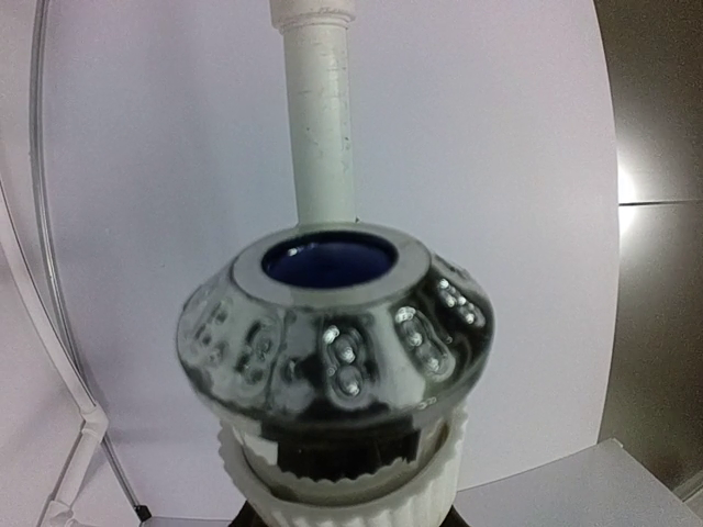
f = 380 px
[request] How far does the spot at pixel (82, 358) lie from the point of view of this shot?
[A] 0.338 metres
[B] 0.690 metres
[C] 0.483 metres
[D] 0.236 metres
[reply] C
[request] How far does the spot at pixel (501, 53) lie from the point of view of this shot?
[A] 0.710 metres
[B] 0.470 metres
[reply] B
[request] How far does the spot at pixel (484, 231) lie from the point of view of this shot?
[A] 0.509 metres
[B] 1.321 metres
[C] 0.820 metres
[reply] A
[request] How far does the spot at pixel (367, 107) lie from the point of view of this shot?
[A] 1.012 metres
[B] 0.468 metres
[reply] B
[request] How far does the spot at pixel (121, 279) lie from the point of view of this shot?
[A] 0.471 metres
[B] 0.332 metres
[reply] A
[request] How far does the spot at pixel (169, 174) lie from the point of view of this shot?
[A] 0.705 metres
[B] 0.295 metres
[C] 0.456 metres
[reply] C
